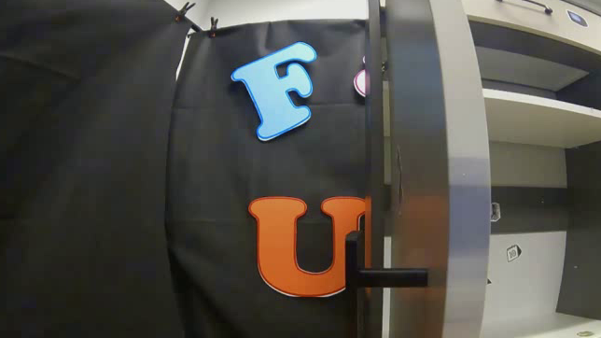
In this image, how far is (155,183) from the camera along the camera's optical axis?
77.2 centimetres

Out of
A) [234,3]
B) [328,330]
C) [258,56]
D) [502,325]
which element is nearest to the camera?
[502,325]

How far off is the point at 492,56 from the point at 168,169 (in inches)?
32.60

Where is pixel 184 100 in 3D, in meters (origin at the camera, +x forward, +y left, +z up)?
(0.849, 0.359, 0.245)

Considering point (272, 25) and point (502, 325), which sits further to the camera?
point (272, 25)

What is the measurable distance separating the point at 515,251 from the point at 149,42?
1.100m

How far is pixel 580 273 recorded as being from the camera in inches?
14.16

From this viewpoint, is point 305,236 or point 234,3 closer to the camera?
point 305,236

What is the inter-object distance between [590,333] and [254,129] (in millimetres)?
912

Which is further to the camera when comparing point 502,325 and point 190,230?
point 190,230

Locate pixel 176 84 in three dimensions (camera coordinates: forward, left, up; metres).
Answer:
(0.858, 0.397, 0.310)

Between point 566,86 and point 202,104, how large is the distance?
92.8 cm

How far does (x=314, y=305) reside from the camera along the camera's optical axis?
0.691m

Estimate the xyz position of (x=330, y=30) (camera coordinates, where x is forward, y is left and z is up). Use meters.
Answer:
(0.848, -0.070, 0.498)

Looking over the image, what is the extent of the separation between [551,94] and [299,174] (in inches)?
25.76

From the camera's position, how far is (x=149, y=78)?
748 mm

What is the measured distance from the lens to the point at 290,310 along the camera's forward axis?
696 millimetres

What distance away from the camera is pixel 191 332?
70.9cm

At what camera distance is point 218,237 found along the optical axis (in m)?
0.755

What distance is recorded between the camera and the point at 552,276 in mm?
425

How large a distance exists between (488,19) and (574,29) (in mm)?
172

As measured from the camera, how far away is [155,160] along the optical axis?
77.8 cm

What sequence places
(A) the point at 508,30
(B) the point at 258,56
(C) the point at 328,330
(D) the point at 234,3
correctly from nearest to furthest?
(A) the point at 508,30
(C) the point at 328,330
(B) the point at 258,56
(D) the point at 234,3
